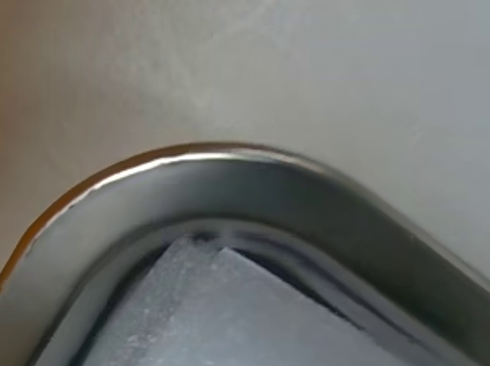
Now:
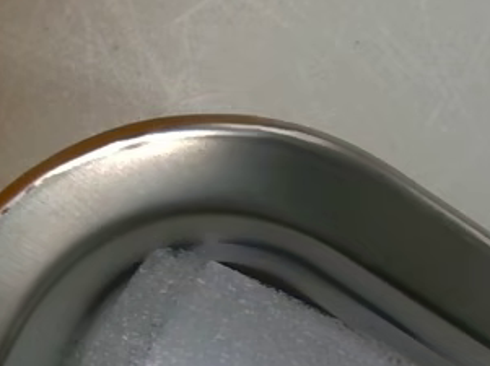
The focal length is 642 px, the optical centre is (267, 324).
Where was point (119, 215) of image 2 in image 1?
[154, 217]
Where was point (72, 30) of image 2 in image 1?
[120, 49]
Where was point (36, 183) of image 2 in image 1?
[91, 188]
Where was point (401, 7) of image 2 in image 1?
[397, 45]
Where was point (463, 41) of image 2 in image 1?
[448, 77]
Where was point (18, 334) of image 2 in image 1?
[69, 303]
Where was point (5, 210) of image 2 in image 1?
[66, 208]
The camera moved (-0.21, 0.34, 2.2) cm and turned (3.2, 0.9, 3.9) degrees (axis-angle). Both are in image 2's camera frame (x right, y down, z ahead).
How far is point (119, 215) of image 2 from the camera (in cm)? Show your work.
Match in image 1: (154, 217)
Lens distortion: small
Corrected for the turn = (154, 217) rotated by (-3.2, -0.9, -3.9) degrees = (139, 261)
Disparity in y = 261 - 215 = 46 px
Pixels from centre = 261 - 324 = -63 px
Depth = (focal length * move down - pixels from centre * move ahead) / disparity = (642 * 0.34 - (-63) * 2.2) / 46 = (218.28 - (-138.6)) / 46 = 356.88 / 46 = 7.8 cm
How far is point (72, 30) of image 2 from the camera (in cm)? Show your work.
Match in image 1: (120, 49)
Lens distortion: small
Corrected for the turn = (120, 49) rotated by (-3.2, -0.9, -3.9) degrees = (96, 100)
Disparity in y = 100 - 30 = 70 px
Pixels from centre = 100 - 324 = -224 px
Depth = (focal length * move down - pixels from centre * move ahead) / disparity = (642 * 0.34 - (-224) * 2.2) / 70 = (218.28 - (-492.8)) / 70 = 711.08 / 70 = 10.2 cm
